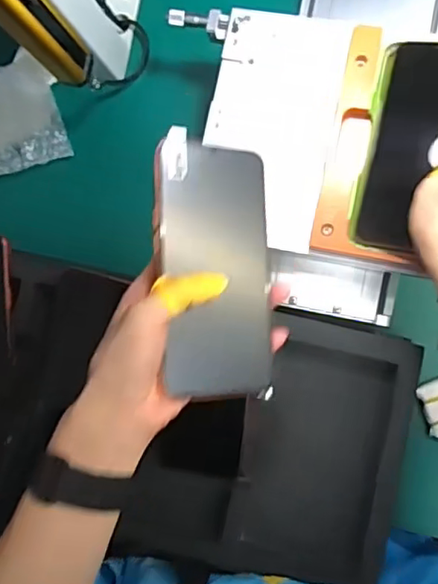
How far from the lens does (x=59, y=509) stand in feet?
1.107

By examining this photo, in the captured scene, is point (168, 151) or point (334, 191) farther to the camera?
point (334, 191)

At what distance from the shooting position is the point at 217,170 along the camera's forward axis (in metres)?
0.373

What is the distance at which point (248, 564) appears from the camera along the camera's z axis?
1.598 ft

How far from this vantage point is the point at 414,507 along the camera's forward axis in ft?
1.806

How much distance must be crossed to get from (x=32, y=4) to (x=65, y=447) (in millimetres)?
302

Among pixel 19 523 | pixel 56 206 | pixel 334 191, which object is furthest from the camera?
pixel 56 206

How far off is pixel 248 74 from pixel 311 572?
0.421m

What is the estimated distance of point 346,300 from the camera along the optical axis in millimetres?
487

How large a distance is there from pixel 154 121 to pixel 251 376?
354 millimetres

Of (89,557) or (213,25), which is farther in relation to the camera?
(213,25)

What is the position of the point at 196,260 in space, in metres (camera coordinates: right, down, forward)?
(-0.014, -0.020, 0.362)

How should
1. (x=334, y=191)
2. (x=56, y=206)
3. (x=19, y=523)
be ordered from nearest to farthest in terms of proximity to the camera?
(x=19, y=523) < (x=334, y=191) < (x=56, y=206)

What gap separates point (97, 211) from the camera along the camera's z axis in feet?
2.098

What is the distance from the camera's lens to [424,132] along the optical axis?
23.26 inches

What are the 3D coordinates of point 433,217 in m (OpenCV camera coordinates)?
(0.138, -0.048, 0.362)

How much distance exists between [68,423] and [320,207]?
24.9cm

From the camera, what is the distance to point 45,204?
0.637m

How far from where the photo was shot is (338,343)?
0.498m

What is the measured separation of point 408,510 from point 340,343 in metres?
0.193

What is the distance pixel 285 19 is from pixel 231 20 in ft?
0.153

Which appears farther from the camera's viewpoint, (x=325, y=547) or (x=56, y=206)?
(x=56, y=206)

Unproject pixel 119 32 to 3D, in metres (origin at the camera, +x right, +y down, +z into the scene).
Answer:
(-0.104, -0.273, 0.609)
